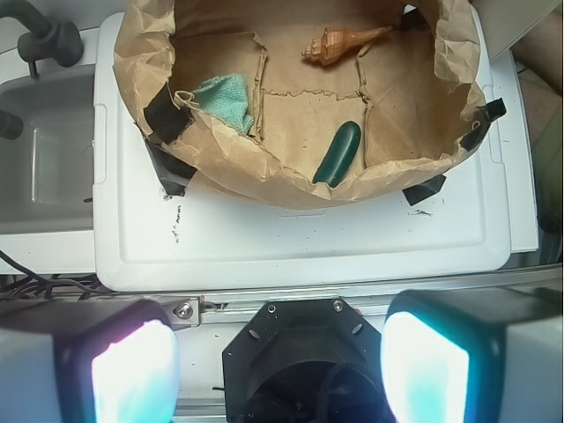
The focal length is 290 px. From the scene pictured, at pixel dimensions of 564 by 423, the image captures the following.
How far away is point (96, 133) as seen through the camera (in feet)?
0.942

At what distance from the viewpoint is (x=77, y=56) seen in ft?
0.987

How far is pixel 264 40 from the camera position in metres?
0.290

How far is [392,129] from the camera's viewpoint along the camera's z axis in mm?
282

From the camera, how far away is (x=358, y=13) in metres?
0.282

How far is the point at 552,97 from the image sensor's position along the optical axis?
11.02 inches

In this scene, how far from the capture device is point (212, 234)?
0.924 ft

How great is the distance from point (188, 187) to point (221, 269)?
8.6cm

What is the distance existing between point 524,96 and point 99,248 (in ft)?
1.543

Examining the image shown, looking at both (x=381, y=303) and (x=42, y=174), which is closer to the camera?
(x=381, y=303)

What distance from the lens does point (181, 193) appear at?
28.2 centimetres

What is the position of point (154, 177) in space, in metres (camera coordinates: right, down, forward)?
(-0.112, -0.038, 0.286)

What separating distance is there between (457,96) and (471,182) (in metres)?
0.122

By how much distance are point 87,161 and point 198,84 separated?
18.7cm

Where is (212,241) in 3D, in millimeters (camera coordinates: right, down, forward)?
(-53, 24, 281)

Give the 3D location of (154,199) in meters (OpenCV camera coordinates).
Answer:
(-0.112, -0.016, 0.285)

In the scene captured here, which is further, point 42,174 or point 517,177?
point 42,174

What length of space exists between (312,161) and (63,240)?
0.269 metres

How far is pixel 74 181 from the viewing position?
1.175 ft

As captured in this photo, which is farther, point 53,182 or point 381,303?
point 53,182

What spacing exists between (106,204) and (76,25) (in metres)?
0.208
